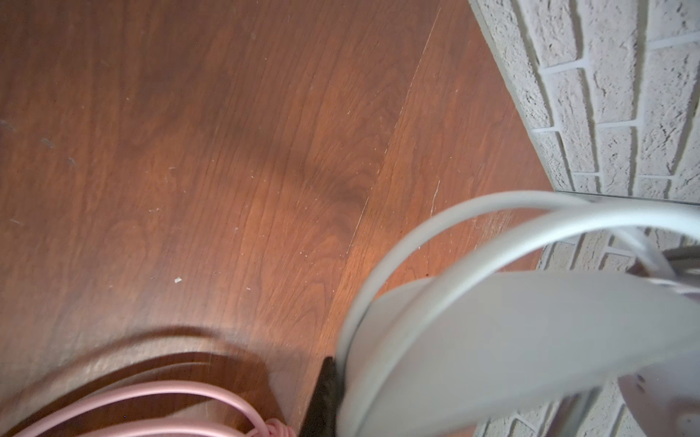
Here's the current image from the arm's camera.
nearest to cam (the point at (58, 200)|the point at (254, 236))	the point at (58, 200)
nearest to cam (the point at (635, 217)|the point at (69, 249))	the point at (635, 217)
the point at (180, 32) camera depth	13cm
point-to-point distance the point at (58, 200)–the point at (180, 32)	10cm
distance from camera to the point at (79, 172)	12cm
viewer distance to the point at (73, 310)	13cm
